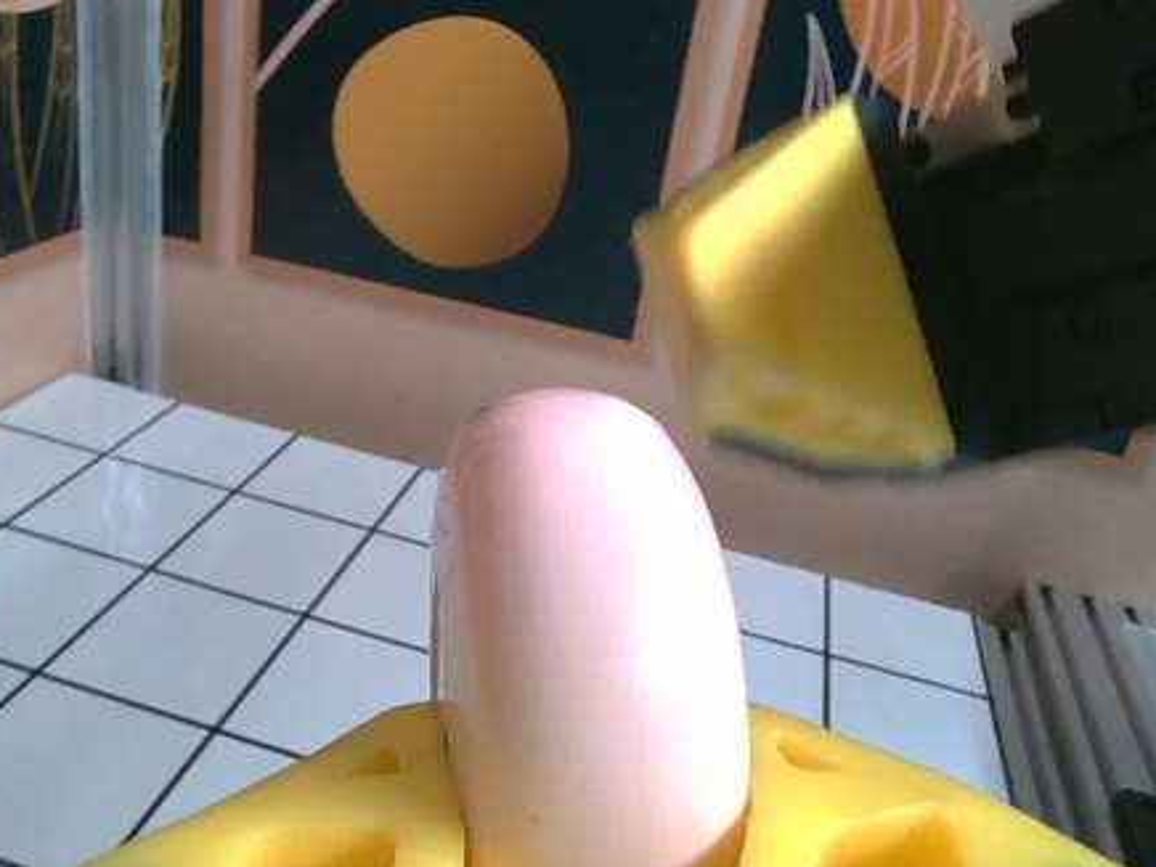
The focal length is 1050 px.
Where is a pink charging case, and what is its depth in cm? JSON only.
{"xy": [589, 701], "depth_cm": 6.5}
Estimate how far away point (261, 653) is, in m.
0.569
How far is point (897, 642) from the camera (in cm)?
67.1
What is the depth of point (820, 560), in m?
0.796
